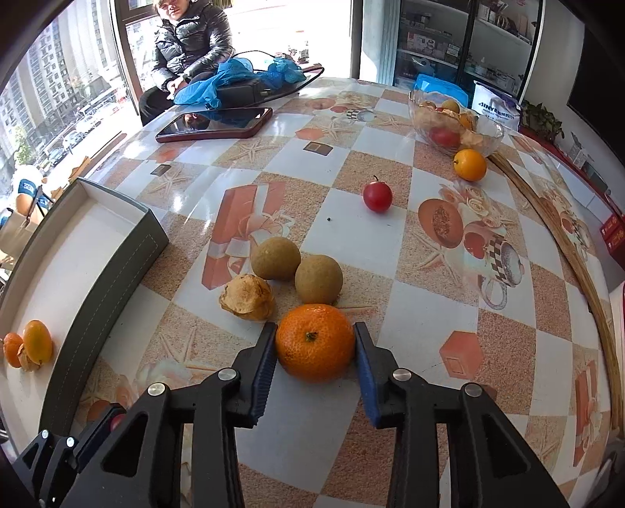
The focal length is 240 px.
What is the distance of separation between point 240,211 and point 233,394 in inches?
5.37

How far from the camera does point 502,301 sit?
0.439 ft

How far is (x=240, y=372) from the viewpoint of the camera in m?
0.080

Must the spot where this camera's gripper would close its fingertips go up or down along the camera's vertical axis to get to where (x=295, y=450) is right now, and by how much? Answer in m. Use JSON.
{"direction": "down", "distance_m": 0.055}

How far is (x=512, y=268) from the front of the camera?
0.486ft

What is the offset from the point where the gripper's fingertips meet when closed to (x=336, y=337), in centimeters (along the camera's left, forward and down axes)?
(-0.8, -3.1, -0.7)

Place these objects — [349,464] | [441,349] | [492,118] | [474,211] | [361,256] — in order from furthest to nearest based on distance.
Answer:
1. [492,118]
2. [474,211]
3. [361,256]
4. [441,349]
5. [349,464]

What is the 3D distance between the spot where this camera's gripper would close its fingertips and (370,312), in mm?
32

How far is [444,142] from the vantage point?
0.677 ft

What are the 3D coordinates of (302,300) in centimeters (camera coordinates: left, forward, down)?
(0.7, 12.6, 1.7)

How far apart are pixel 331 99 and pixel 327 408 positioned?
37.6cm

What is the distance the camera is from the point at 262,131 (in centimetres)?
24.2

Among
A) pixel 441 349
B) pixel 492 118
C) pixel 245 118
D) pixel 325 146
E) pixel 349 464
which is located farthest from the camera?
pixel 492 118

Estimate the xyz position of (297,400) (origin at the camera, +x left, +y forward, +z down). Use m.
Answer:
(0.009, 0.109, 0.067)

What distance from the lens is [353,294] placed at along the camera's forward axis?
13.9cm

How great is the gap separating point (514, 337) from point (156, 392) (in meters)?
0.202

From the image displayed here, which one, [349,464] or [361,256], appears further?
[361,256]

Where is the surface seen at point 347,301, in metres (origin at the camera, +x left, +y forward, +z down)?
(-0.018, 0.137, 0.020)

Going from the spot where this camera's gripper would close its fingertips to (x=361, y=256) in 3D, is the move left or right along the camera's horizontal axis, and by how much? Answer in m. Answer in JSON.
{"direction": "right", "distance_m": 0.029}

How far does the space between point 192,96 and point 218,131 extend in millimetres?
160

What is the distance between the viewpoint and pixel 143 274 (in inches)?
5.70

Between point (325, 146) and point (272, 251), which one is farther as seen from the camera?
point (325, 146)

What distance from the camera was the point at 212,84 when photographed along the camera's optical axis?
259 mm

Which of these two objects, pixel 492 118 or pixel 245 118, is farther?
pixel 492 118

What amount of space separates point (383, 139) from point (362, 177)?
0.083 m

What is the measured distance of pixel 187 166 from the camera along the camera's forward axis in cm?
21.2

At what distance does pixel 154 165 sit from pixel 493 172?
0.409 meters
